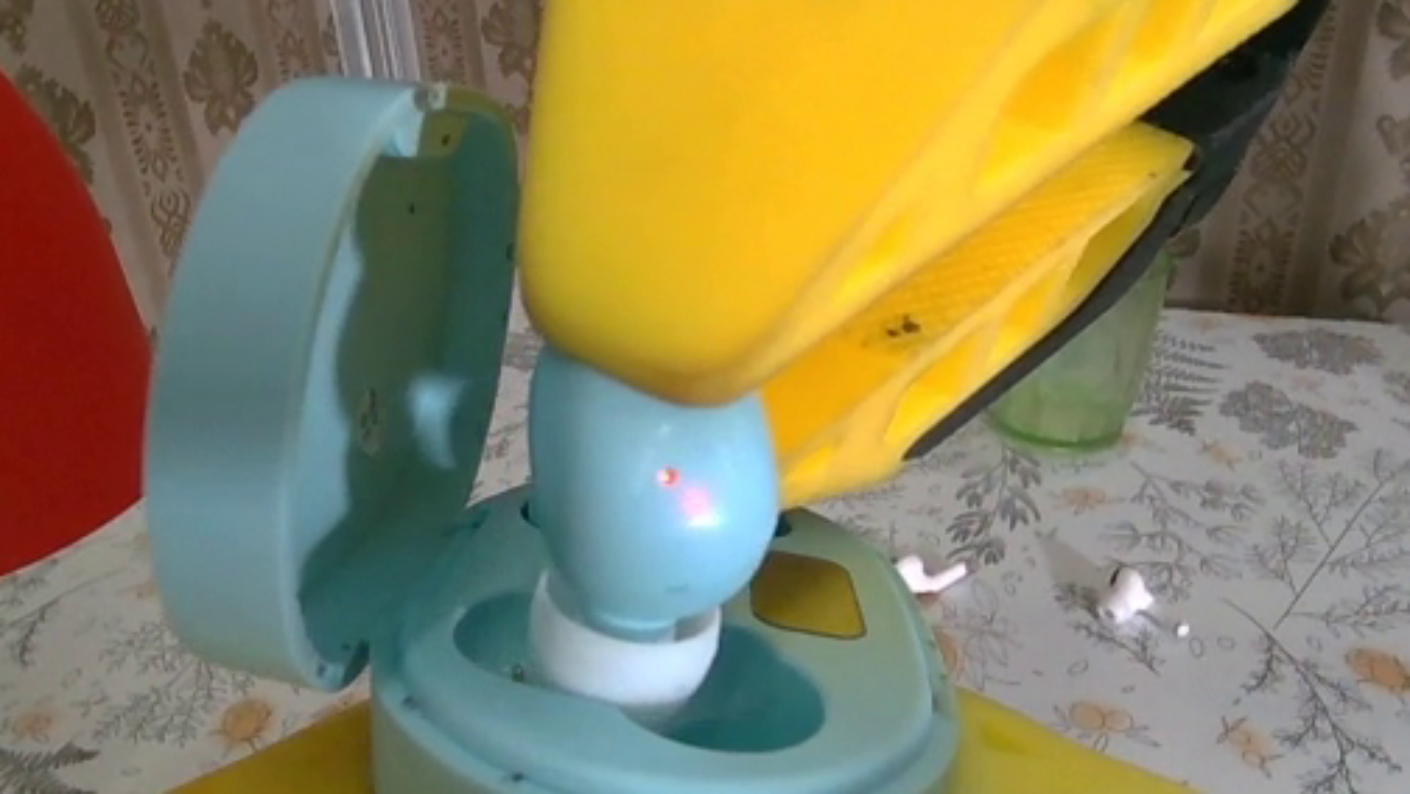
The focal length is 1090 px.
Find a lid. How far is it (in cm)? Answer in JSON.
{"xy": [339, 300], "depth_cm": 7.3}
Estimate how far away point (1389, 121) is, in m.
0.619
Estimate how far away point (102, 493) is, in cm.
19.7
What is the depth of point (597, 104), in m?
0.059
